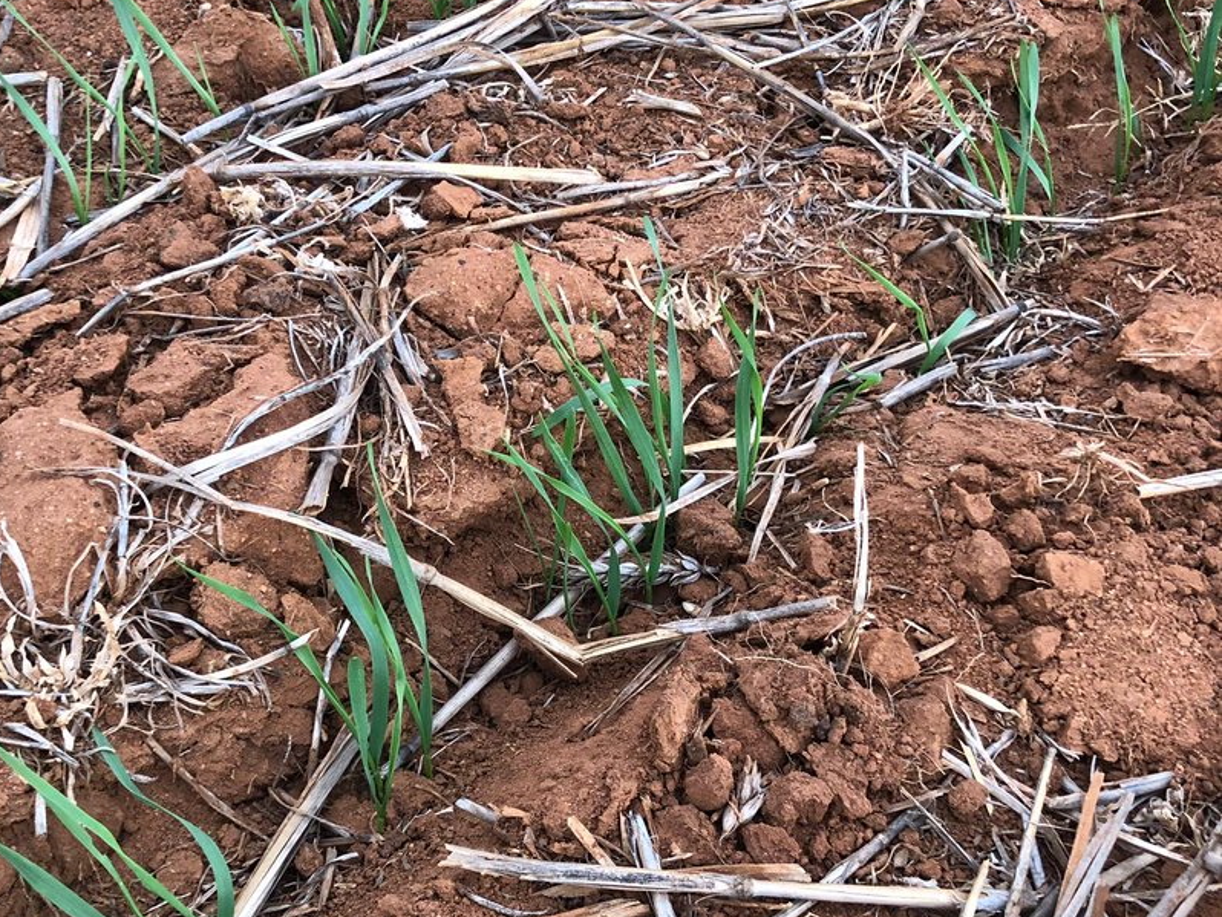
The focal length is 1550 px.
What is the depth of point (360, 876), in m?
0.580
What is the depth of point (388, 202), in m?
0.732
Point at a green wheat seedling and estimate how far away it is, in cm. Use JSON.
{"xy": [616, 443], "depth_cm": 66.5}
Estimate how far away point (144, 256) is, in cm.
70.4
